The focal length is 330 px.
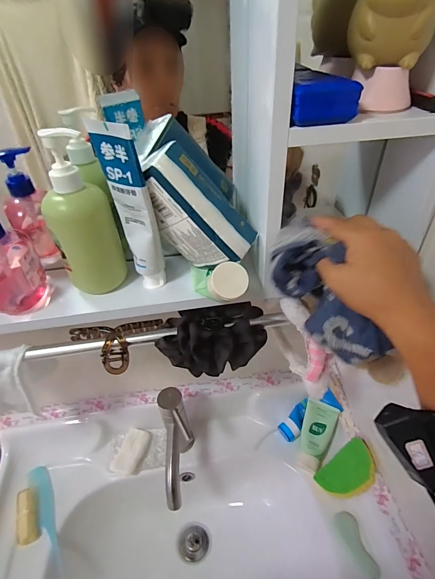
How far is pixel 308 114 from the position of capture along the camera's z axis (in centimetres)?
28.8

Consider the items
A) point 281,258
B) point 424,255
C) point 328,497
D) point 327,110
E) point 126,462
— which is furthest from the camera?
point 126,462

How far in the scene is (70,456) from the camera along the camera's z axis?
0.690 meters

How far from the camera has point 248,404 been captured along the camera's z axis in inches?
28.11

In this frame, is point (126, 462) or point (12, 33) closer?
point (126, 462)

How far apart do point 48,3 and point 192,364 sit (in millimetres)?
1824

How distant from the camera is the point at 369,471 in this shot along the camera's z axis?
23.31 inches

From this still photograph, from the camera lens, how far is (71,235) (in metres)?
0.362

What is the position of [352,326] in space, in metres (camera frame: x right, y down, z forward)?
(0.139, 0.038, 0.334)

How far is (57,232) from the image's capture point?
361mm

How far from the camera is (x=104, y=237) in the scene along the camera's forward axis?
1.246 feet

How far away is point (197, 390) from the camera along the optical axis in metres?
0.701

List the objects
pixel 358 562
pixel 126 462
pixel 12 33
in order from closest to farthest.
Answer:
pixel 358 562
pixel 126 462
pixel 12 33

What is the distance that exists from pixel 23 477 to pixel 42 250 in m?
0.471

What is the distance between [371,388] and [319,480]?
20.5cm

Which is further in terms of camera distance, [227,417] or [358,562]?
[227,417]

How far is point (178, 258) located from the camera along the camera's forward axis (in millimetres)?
471

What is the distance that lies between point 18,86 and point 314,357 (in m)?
1.908

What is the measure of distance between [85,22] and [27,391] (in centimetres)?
177.2

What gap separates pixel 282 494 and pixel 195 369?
0.404 m

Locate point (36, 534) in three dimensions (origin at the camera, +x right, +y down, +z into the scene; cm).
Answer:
(-31.9, 43.2, 58.7)

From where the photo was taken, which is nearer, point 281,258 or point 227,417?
point 281,258

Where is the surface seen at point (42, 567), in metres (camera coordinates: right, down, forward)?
(-0.297, 0.472, 0.566)
